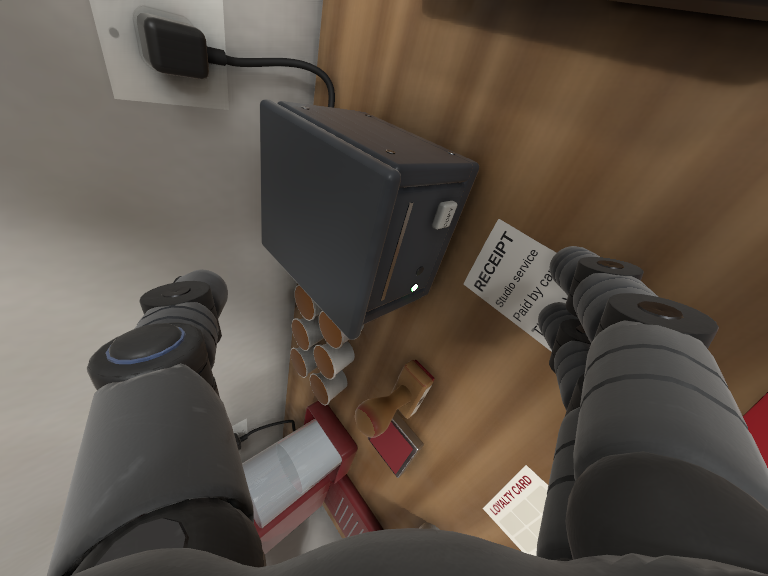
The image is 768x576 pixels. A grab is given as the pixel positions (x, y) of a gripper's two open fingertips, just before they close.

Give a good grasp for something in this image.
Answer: [[367, 389], [404, 432]]

